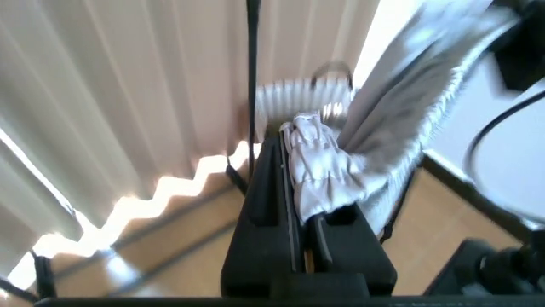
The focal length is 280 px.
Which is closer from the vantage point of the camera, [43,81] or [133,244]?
[43,81]

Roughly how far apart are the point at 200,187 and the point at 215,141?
8.16 inches

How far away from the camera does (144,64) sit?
2.436 feet

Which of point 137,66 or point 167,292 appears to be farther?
point 167,292

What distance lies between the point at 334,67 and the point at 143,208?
103.3 cm

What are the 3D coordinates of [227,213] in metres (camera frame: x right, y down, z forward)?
(-0.167, 0.239, 1.115)

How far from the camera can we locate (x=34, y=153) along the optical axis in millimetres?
717

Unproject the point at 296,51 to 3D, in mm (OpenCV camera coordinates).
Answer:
(104, -392, 1069)

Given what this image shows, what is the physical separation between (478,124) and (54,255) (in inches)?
67.17

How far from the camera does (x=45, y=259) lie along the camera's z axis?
951 mm

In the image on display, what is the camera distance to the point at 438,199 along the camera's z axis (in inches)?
49.16

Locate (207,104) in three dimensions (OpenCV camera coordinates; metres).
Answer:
(-0.219, -0.174, 0.984)

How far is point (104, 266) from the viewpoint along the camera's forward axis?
955 mm

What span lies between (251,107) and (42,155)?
572mm

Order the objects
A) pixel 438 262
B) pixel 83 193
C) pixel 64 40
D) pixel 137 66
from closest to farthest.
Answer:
1. pixel 64 40
2. pixel 137 66
3. pixel 83 193
4. pixel 438 262

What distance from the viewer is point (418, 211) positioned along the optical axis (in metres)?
1.199

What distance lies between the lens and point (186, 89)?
89.6 cm

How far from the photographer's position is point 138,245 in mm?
1011

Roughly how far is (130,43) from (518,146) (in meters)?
1.362

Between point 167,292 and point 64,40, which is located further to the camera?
point 167,292

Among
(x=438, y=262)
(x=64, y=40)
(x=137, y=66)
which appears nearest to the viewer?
(x=64, y=40)

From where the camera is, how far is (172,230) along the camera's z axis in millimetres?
1055

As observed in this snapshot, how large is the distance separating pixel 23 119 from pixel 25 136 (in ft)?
0.154
